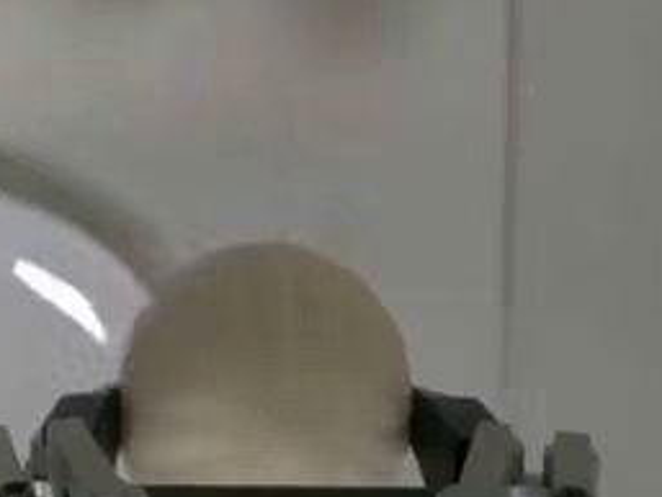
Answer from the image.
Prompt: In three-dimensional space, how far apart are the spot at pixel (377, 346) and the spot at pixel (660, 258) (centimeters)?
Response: Straight line: 23.8 centimeters.

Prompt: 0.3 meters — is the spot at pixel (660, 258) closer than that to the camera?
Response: no

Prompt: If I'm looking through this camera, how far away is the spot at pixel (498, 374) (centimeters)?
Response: It's 52.4 centimeters away.

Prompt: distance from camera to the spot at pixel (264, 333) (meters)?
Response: It's roughly 0.227 meters from the lens.

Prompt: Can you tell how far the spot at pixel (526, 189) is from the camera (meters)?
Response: I'd say 0.527 meters.

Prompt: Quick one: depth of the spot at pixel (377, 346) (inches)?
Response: Estimated at 9.1 inches.

